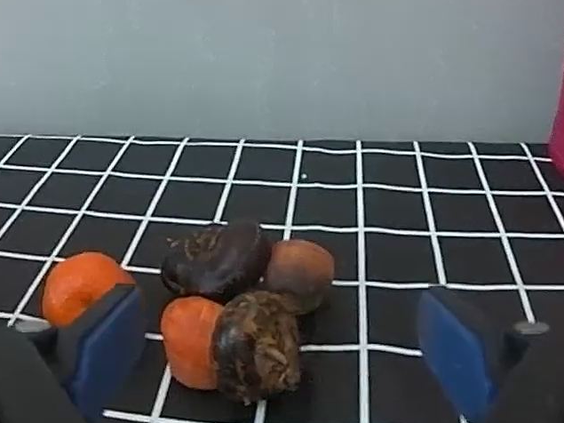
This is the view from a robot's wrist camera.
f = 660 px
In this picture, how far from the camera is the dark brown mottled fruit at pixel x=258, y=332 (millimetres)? 222 mm
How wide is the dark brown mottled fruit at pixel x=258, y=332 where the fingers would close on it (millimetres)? 31 mm
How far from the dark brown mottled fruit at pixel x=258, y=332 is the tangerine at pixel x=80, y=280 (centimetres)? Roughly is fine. 8 cm
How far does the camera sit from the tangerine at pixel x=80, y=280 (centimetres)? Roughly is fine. 25 cm
